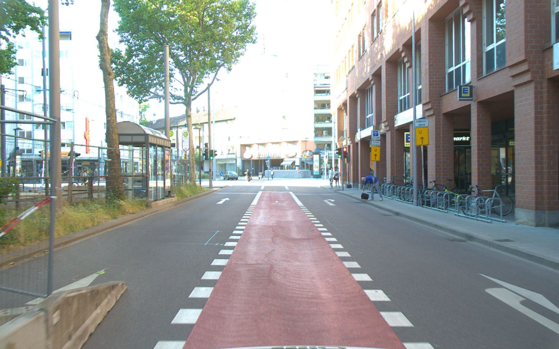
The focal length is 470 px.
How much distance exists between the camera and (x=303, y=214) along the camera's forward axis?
17170 millimetres

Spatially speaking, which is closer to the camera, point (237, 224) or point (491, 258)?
point (491, 258)

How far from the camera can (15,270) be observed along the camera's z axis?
23.0ft

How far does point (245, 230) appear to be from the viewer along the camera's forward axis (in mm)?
12080

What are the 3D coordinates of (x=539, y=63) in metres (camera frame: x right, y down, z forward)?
(6.65, -2.68, 12.21)

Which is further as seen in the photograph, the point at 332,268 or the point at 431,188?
the point at 431,188

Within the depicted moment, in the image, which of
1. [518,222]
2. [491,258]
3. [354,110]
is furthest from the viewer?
[354,110]

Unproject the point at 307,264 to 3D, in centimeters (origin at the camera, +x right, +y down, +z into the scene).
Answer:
(38, 147, 782)

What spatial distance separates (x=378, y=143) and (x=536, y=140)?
17.9 meters

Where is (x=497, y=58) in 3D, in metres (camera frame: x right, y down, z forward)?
(6.98, -3.52, 15.38)

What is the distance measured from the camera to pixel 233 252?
880 centimetres

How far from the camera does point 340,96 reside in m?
45.6

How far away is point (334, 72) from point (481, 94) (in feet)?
115

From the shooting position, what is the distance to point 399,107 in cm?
2715

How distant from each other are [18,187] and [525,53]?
39.6 feet

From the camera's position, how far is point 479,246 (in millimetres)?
10051

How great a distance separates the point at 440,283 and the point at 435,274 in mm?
540

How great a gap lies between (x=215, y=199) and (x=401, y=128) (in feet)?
36.3

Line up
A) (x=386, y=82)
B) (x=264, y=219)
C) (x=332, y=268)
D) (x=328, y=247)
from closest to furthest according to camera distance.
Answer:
(x=332, y=268) → (x=328, y=247) → (x=264, y=219) → (x=386, y=82)

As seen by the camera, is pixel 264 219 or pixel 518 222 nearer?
pixel 518 222

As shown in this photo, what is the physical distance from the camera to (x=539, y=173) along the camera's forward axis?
1221 cm

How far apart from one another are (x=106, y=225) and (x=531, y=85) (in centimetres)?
1160

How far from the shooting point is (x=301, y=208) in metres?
19.6
